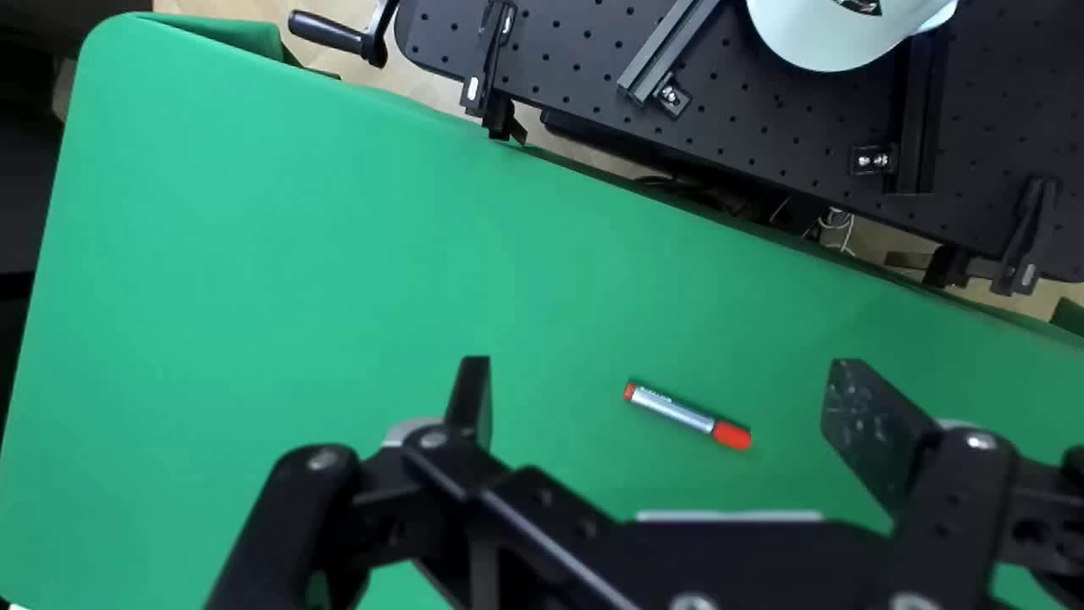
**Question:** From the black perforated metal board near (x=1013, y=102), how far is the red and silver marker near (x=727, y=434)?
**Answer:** 38.0 centimeters

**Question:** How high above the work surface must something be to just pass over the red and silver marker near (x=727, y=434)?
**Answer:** 1.8 centimeters

